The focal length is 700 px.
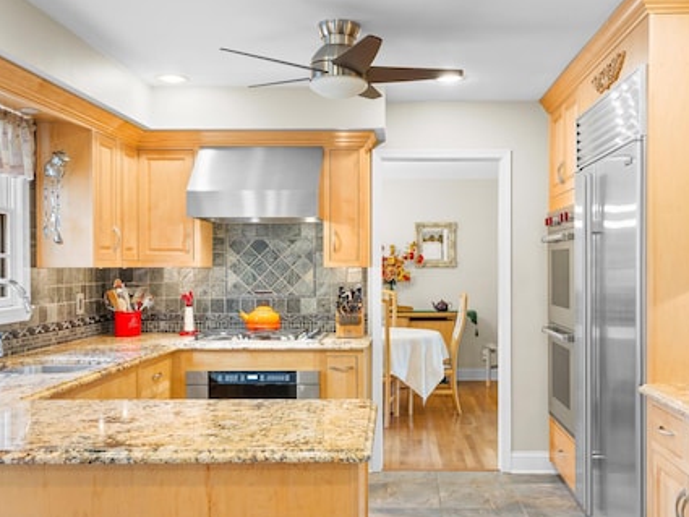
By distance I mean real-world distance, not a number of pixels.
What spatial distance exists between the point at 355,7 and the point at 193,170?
71.6 inches

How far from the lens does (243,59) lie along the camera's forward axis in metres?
3.66

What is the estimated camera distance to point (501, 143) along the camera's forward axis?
4.50 metres

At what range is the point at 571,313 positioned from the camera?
3.73m

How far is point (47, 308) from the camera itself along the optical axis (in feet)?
13.0

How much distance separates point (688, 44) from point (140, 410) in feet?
7.77

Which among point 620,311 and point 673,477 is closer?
point 673,477

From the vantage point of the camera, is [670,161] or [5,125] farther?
[5,125]

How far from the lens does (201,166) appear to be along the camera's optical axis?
437 centimetres

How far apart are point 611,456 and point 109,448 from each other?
2.22 meters

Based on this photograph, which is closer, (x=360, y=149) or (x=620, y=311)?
(x=620, y=311)

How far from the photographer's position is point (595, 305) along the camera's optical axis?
3221mm

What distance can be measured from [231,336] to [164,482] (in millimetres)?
2773

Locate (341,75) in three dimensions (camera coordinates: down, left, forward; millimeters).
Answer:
(-783, 11, 3044)

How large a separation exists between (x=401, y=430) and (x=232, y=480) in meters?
4.11

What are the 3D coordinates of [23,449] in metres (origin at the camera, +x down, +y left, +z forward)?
(0.46, 0.76, 1.71)

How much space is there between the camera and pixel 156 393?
12.4 feet

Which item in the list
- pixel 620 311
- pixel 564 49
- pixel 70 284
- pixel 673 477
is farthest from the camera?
pixel 70 284

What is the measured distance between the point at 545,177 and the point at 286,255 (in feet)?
5.80

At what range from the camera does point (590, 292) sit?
329 centimetres

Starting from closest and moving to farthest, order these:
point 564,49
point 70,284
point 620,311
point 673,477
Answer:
point 673,477, point 620,311, point 564,49, point 70,284

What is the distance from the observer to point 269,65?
12.4ft

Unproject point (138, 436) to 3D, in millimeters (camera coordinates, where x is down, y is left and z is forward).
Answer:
(450, 517, 1794)
